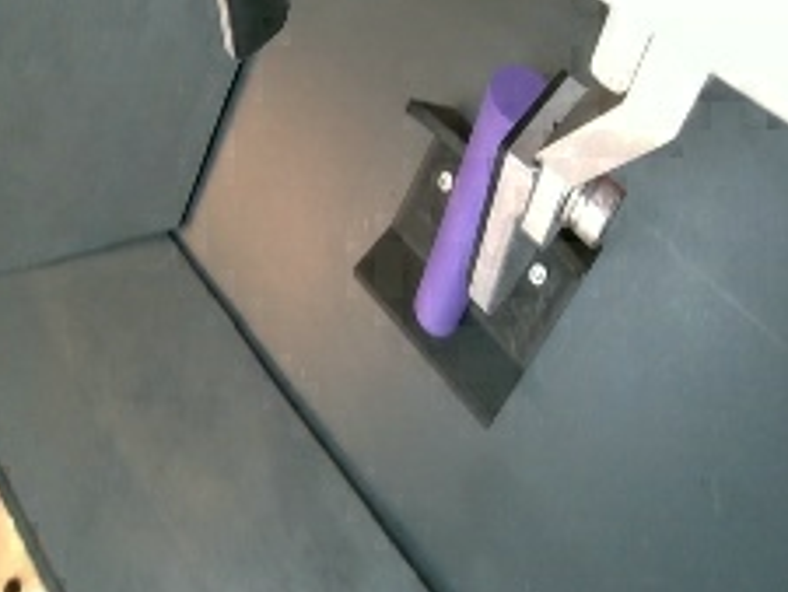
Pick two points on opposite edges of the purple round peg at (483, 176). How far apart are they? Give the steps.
True span ≈ 14.7 cm
Edges: (429, 329), (522, 69)
Apparent span = √((522 - 429)² + (329 - 69)²) = 276 px
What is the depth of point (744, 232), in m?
0.300
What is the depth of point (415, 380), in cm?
41.0
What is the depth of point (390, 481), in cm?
42.8
